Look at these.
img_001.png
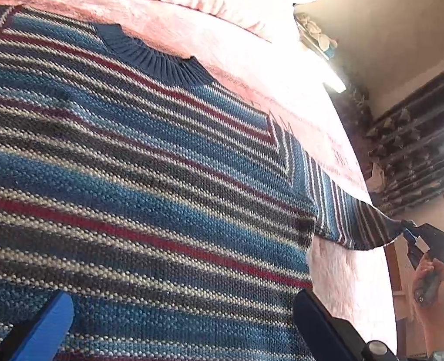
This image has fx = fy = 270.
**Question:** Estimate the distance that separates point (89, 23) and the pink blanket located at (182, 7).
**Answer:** Around 31.1 cm, point to point.

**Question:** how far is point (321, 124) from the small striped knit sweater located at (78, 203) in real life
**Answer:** Roughly 67.2 cm.

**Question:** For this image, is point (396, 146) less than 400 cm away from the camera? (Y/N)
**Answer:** Y

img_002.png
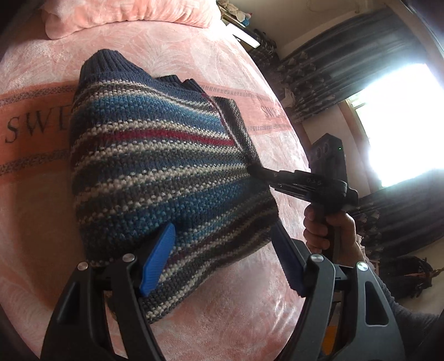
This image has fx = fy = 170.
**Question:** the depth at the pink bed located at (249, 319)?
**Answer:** Approximately 21.3 cm.

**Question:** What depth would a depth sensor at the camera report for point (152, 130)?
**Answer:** 12.8 cm from the camera.

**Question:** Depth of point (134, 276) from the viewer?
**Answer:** Somewhere near 6.6 cm.

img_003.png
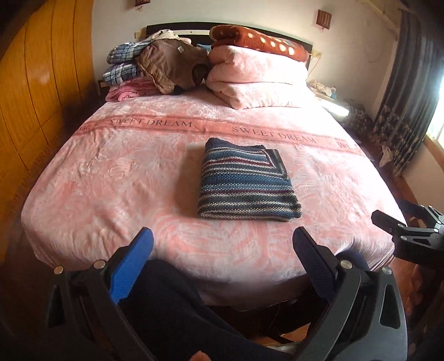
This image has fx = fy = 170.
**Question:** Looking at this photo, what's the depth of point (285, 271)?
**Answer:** About 33.9 cm from the camera.

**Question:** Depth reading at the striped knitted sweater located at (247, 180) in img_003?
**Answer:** The camera is 41.8 cm from the striped knitted sweater located at (247, 180) in img_003.

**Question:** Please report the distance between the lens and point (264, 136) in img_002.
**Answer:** Its depth is about 43.5 cm.

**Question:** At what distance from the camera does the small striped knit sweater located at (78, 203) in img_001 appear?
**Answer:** Estimated at 19.1 cm.

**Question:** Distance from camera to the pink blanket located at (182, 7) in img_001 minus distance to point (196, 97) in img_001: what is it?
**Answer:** 17.1 cm farther.

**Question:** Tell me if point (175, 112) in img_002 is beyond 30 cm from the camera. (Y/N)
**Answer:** N

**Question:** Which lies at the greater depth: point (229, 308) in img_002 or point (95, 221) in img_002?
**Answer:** Point (229, 308) in img_002.

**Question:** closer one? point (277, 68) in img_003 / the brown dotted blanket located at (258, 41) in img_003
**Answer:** The brown dotted blanket located at (258, 41) in img_003 sits closer.

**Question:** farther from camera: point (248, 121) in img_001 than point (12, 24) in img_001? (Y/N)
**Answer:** Y

